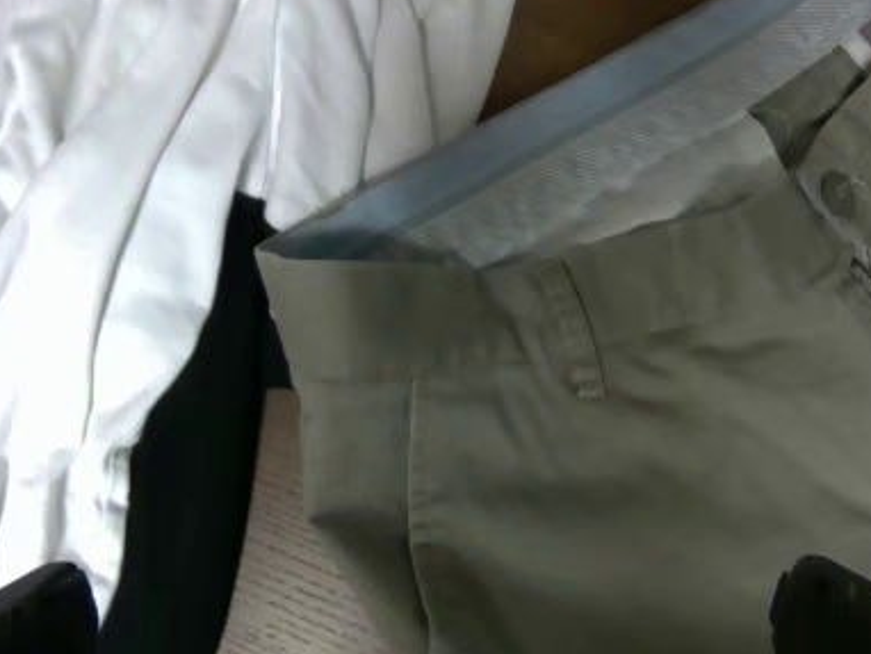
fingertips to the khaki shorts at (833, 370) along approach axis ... 16.4 cm
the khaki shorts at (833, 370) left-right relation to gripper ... right
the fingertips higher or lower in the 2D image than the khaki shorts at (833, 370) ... lower
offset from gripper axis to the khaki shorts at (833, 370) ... 14.3 cm right and 5.5 cm down
